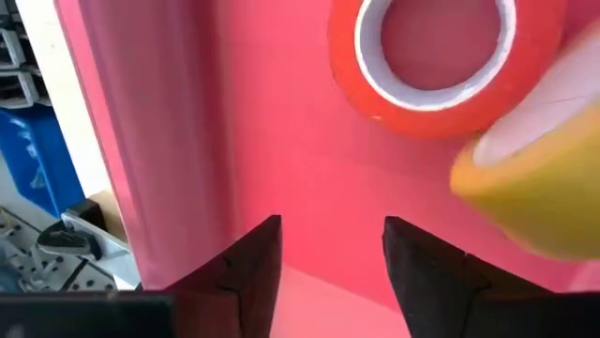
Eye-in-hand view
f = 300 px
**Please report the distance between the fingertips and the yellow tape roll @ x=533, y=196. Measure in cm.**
The yellow tape roll @ x=533, y=196 is 6.4 centimetres away.

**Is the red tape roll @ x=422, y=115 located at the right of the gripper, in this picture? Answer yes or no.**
Yes

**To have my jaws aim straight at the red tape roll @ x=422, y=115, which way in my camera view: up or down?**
Up, toward the red tape roll @ x=422, y=115.

